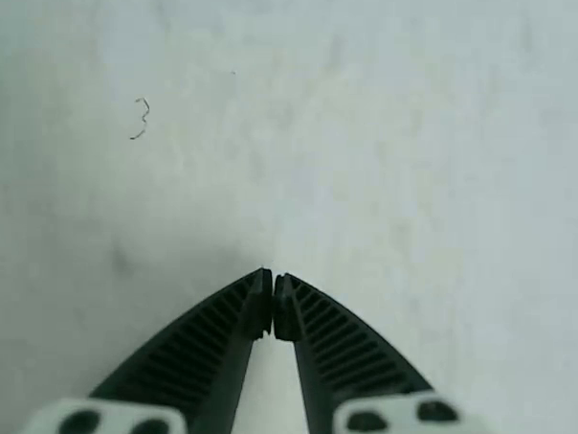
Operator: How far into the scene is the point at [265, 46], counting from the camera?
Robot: 166 millimetres
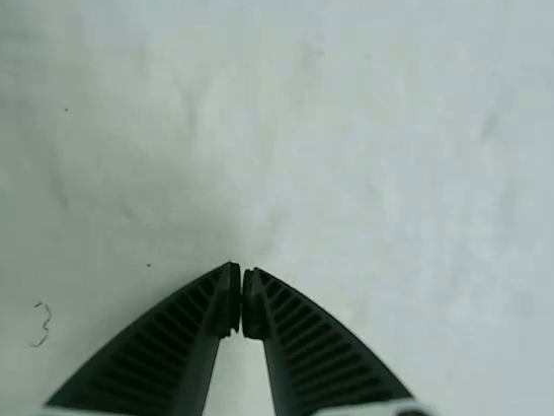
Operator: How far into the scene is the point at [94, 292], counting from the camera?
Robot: 148 millimetres
